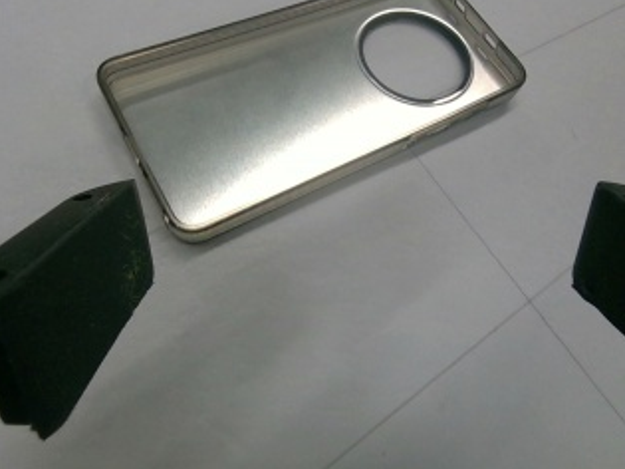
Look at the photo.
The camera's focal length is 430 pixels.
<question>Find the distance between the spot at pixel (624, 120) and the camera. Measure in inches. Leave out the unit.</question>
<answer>8.0</answer>
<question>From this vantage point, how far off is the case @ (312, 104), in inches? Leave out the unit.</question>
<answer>7.0</answer>
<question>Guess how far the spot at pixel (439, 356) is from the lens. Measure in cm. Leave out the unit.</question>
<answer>14.6</answer>
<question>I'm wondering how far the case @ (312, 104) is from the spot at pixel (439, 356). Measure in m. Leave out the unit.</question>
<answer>0.110</answer>
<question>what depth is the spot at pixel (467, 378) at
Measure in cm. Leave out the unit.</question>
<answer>14.4</answer>
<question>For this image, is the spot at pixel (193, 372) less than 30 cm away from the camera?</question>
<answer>yes</answer>
